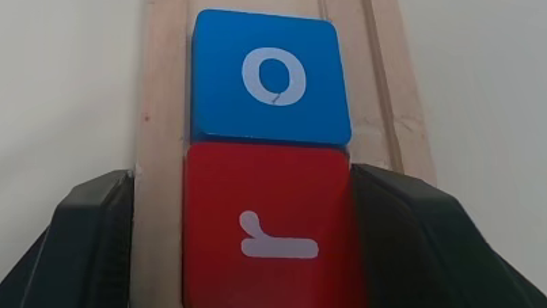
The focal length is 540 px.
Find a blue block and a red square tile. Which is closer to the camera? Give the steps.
Blue block: at (266, 69), depth ≈ 11.4 cm
Red square tile: at (272, 253), depth ≈ 9.4 cm
Compare the depths: 9.4 < 11.4
Closer to the camera: red square tile
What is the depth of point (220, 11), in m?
0.123
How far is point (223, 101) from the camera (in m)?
0.108
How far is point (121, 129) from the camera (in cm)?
12.2
